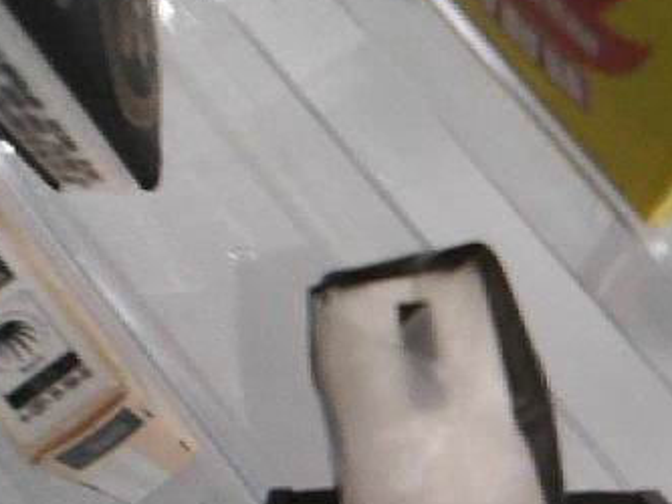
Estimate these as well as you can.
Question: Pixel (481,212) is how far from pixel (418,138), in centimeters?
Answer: roughly 3.0 cm

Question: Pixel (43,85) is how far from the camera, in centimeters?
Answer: Looks like 17.8 cm.

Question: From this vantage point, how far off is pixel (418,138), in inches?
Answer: About 12.1 in.

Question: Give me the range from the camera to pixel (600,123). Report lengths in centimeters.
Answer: Its depth is about 13.1 cm.

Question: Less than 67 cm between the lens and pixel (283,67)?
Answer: Yes

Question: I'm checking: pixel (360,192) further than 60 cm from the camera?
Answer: No

